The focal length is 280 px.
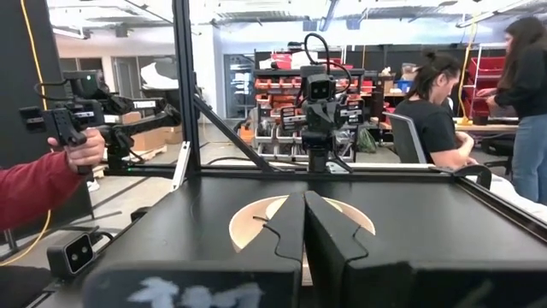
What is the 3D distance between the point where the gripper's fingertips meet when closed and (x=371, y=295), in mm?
62

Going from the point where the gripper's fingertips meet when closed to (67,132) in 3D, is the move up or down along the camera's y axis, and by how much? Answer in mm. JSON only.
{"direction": "up", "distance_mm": 59}

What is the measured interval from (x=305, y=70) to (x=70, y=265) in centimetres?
56.3

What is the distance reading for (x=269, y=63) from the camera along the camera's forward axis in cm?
223.5

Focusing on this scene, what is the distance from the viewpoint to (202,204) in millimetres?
602

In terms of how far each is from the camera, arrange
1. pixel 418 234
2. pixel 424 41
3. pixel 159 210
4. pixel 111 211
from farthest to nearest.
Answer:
pixel 424 41
pixel 111 211
pixel 159 210
pixel 418 234

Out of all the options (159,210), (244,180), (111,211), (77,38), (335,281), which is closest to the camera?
(335,281)

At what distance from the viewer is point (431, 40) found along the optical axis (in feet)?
13.61

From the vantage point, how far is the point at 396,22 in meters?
4.17

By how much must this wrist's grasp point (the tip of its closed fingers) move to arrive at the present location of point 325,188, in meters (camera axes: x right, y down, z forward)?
(0.117, 0.065, 0.577)

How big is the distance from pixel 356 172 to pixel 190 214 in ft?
1.50

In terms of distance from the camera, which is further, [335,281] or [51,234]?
[51,234]

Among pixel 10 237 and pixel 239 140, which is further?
pixel 10 237

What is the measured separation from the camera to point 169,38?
15.352 feet

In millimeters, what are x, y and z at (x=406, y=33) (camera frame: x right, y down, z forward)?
(2017, -1841, 4174)

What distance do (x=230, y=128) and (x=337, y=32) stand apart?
4.16 metres

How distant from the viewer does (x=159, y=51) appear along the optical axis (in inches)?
185.58

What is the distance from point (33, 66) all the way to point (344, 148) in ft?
7.27

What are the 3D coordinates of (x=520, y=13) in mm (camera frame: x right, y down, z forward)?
(3521, -2016, 3912)

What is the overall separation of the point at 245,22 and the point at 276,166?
4494 mm

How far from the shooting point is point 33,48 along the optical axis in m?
1.75

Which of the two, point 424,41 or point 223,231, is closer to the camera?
point 223,231

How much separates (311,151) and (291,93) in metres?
1.54

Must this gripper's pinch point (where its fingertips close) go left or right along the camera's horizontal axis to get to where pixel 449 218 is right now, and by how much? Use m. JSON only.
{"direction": "right", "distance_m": 0.326}

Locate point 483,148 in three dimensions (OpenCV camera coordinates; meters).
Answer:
(2.376, -0.073, 3.104)

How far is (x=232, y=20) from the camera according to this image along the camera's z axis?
15.182ft

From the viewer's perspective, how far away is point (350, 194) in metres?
0.65
